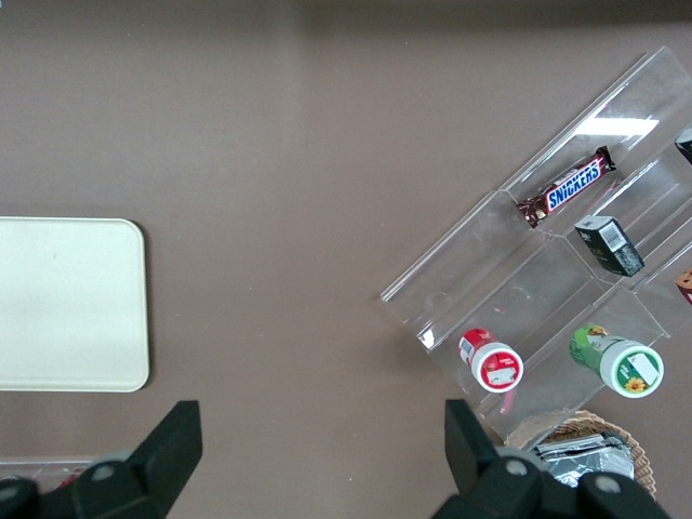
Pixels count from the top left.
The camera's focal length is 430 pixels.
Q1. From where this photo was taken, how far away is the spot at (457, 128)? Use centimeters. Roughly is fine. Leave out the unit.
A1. 60

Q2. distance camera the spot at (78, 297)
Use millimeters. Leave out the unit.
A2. 624

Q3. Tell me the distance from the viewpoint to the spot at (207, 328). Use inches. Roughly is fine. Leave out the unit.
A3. 25

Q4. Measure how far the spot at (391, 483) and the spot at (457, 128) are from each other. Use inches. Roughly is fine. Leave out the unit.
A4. 21

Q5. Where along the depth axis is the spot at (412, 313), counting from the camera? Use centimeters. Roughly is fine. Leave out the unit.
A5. 63

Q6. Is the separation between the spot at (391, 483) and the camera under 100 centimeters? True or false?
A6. true

